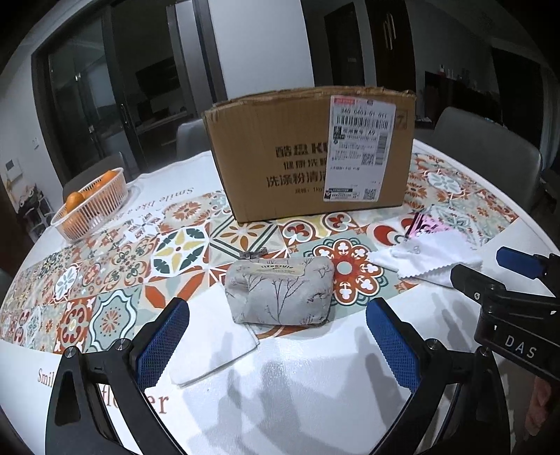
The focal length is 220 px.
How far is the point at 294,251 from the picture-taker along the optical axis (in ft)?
0.761

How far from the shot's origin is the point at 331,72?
2.656 meters

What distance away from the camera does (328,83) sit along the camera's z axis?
2808 millimetres

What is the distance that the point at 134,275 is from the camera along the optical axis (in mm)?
239

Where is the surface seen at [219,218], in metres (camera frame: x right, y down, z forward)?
(-0.085, -0.029, 0.305)

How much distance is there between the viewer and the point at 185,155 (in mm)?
615

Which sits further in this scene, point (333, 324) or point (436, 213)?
point (436, 213)

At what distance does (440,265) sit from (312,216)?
6.58 inches

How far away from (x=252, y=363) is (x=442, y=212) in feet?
0.997

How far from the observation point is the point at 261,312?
15.0 centimetres

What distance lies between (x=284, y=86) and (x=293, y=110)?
4.297 feet

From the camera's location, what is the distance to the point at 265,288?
15.0 centimetres

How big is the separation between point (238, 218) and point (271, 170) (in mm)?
81

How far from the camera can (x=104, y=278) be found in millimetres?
242

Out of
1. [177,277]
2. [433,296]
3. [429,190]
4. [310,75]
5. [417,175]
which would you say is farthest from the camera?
[310,75]

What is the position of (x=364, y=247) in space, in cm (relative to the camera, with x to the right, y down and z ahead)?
(9.4, 1.0, 22.0)

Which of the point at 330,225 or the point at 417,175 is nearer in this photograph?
the point at 330,225

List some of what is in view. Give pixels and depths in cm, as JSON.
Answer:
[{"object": "folded white cloth", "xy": [210, 345], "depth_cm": 16.0}, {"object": "open cardboard box", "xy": [312, 154], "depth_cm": 21.6}, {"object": "grey floral pouch", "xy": [280, 289], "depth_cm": 14.8}]
